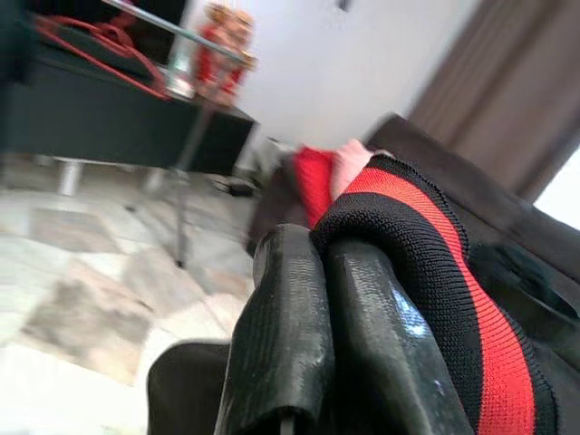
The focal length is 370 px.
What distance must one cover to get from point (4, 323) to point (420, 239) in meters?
1.17

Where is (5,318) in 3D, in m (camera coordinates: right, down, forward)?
(-0.738, 0.258, 0.938)

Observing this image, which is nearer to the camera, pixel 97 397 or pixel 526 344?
pixel 526 344

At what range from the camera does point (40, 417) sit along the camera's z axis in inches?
31.76

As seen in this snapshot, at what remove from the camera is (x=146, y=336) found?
1098mm

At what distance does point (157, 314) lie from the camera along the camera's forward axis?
1.19 meters

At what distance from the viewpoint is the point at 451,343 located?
0.08m

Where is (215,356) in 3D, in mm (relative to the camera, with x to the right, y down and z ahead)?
(-24, 43, 113)

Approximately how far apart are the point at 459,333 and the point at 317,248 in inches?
1.40

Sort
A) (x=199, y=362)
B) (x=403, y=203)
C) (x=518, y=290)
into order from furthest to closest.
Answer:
(x=518, y=290) > (x=199, y=362) > (x=403, y=203)

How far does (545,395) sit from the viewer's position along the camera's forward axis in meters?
0.09

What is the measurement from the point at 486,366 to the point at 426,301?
0.082 feet

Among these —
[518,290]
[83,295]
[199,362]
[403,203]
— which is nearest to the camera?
[403,203]

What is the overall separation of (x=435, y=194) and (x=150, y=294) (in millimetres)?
1291

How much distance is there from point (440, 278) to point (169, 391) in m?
0.09

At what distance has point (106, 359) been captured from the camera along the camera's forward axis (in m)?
0.97

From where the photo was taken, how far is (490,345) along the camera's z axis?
8.7cm

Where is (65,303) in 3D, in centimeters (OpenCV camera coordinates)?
(-65.9, 24.7, 105.6)

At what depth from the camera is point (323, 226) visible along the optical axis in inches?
3.22

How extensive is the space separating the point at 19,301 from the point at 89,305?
0.560 feet

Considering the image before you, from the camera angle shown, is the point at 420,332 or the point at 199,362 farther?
the point at 199,362

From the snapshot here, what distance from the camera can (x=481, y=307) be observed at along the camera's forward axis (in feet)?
0.29
